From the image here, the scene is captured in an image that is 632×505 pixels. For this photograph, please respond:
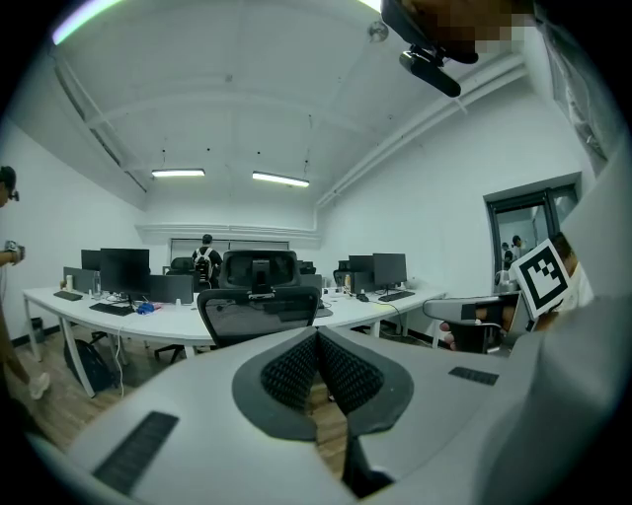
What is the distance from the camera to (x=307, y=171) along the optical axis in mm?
3463

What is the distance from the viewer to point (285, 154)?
285.2 centimetres

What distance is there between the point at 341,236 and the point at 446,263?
96.12 inches

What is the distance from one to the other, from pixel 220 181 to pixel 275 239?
2218mm

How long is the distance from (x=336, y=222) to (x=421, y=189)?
2.317 meters

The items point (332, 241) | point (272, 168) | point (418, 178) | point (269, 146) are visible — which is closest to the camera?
point (418, 178)

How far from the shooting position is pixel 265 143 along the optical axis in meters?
2.479

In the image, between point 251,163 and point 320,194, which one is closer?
point 251,163

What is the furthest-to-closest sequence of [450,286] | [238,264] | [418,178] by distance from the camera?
[418,178] > [450,286] > [238,264]

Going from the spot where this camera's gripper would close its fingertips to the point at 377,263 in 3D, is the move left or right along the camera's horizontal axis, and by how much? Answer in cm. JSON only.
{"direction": "right", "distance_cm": 66.8}

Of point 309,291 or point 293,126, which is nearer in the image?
point 309,291

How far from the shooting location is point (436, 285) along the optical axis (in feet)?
5.137

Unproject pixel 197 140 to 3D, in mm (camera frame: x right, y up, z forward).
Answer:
(-2311, 2197, 2016)

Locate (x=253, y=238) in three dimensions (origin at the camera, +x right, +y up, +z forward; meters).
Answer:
(-1.701, 0.405, 3.863)

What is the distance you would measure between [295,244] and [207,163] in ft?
10.335

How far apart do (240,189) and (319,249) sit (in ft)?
9.482

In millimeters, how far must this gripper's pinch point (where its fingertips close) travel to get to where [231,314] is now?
557

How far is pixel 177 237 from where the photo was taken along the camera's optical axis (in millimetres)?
3189

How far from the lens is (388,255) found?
65.11 inches

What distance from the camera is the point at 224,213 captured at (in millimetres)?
3540

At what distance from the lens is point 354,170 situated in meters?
2.638

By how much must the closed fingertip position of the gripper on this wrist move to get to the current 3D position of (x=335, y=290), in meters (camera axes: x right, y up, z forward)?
(0.224, -0.397, 1.636)

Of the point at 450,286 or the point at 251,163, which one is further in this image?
the point at 251,163

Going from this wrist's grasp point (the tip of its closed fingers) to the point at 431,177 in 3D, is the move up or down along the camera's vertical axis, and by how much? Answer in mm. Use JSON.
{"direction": "up", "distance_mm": 1102}

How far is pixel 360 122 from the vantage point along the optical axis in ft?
6.409

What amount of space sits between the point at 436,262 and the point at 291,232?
3.482m

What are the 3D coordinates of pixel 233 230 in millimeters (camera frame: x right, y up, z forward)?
(-2172, 602, 3620)
